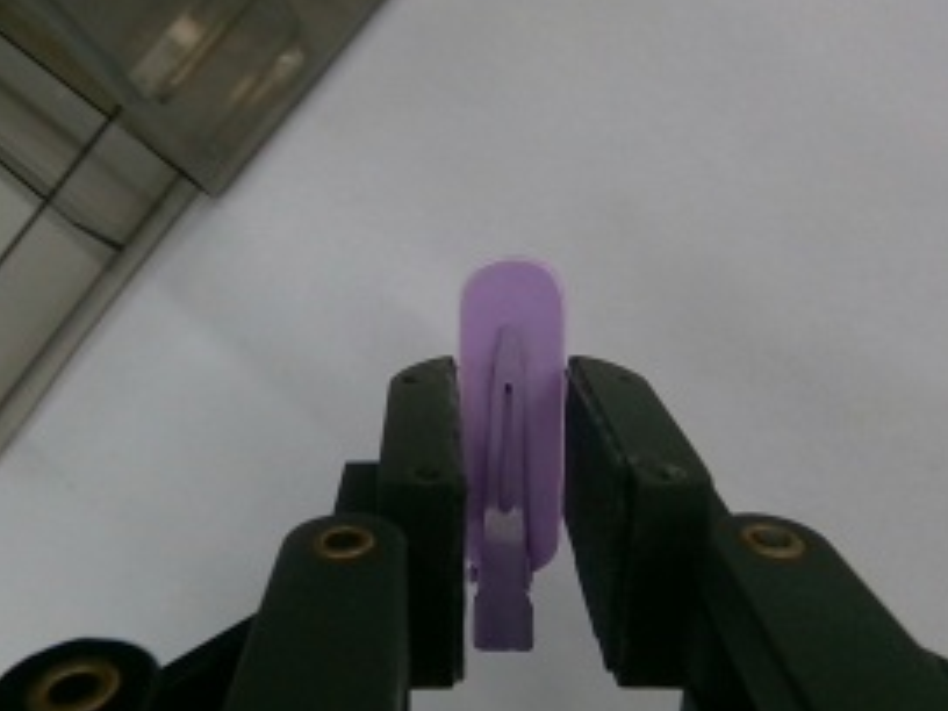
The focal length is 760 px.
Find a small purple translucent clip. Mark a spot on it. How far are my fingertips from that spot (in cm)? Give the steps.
Where the fingertips would meet: pixel (511, 427), depth ≈ 11.2 cm
Small purple translucent clip: pixel (510, 336), depth ≈ 9.1 cm
Ahead = object depth - fingertip depth = 9.1 - 11.2 = -2.1 cm
Right of the fingertips ≈ -0.2 cm
Down from the fingertips ≈ -1.2 cm
Distance = √(ahead² + right² + down²) = √((-2.1)² + (-0.2)² + (-1.2)²) = 2.4 cm
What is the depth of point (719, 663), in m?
0.070
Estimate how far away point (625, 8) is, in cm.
16.7
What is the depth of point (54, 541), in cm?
16.2
